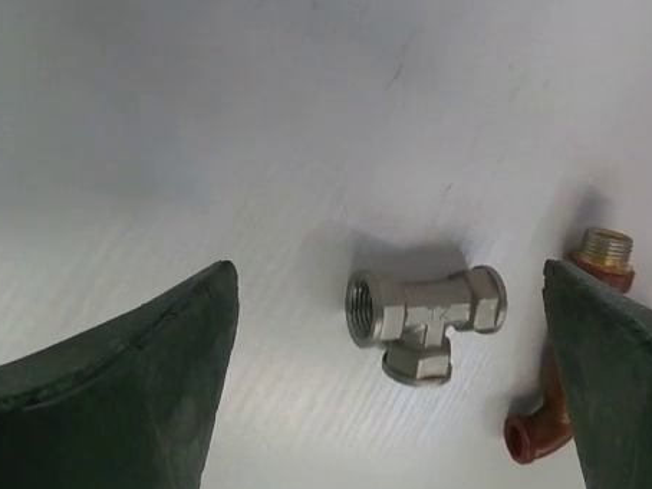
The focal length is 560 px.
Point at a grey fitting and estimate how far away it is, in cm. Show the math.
Position in the image: (404, 317)
Edge pixels: (350, 329), (502, 323)
Size in pixels = √((502 - 350)² + (329 - 323)²) = 152 px
Actual size ≈ 5.5 cm
Depth = focal length × actual size / size in pixels = 560 × 5.5 / 152 = 20.3 cm
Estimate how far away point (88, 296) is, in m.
0.16
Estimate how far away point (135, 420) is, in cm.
9.2
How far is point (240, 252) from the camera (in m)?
0.18
